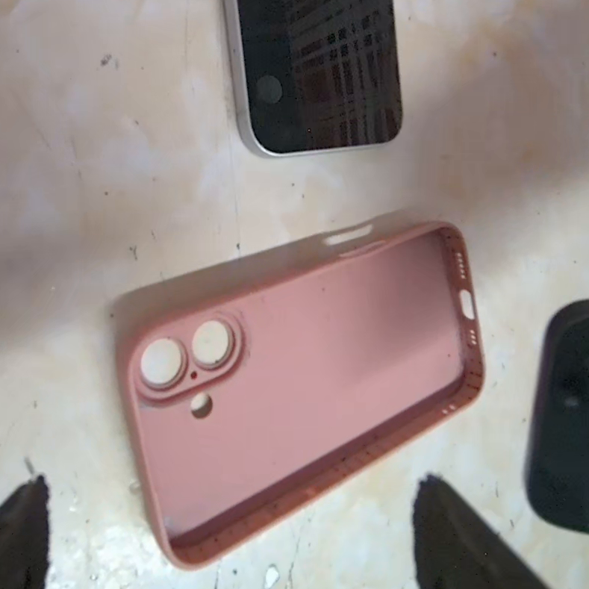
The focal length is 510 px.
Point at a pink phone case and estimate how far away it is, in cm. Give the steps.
Pixel: (349, 364)
Edges: (268, 279), (343, 479)
Size in the image = √((343 - 268)² + (479 - 279)²) = 214 px
Physical size ≈ 7.6 cm
Distance from the camera = focal length × physical size / size in the image = 510 × 7.6 / 214 = 18.1 cm
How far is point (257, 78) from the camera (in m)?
0.170
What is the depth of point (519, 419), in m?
0.240
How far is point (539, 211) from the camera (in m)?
0.250
